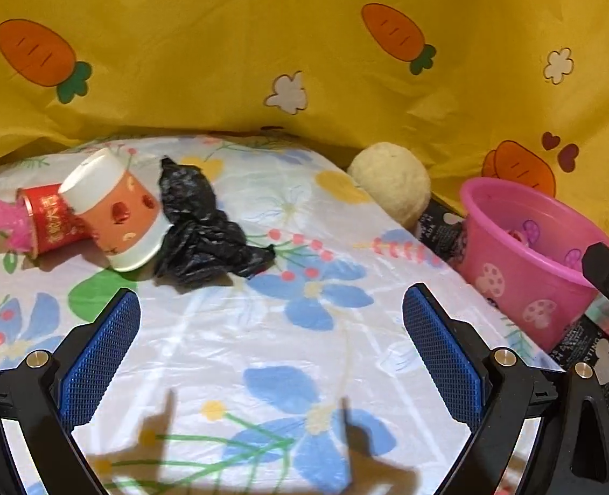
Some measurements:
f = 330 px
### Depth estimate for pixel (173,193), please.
24.0 centimeters

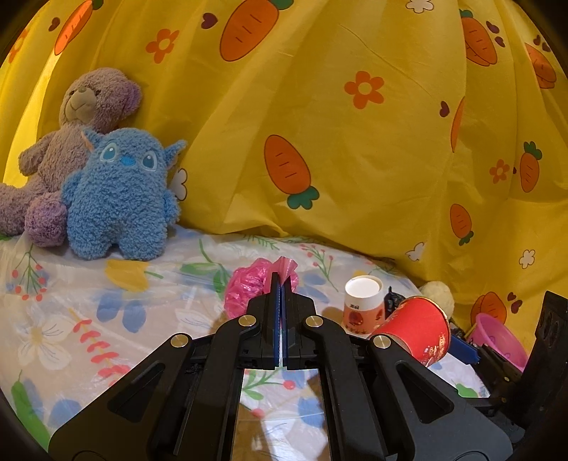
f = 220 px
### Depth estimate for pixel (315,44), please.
28.8 centimeters

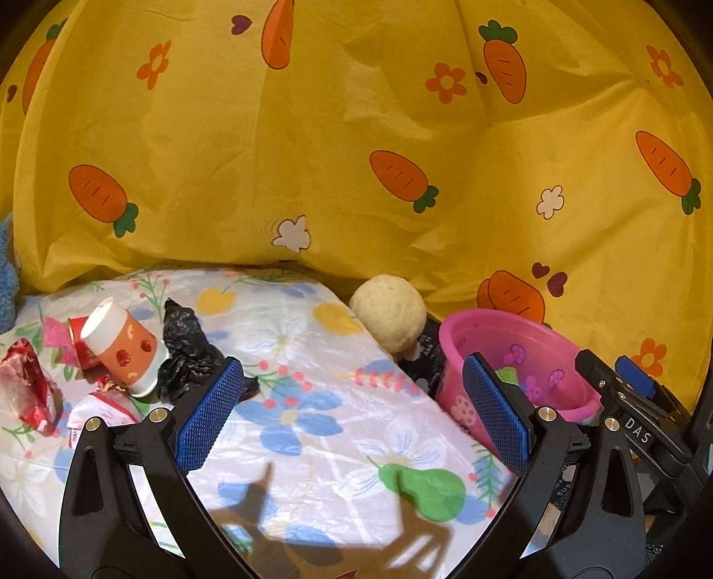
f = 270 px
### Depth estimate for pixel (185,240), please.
36.2 centimeters

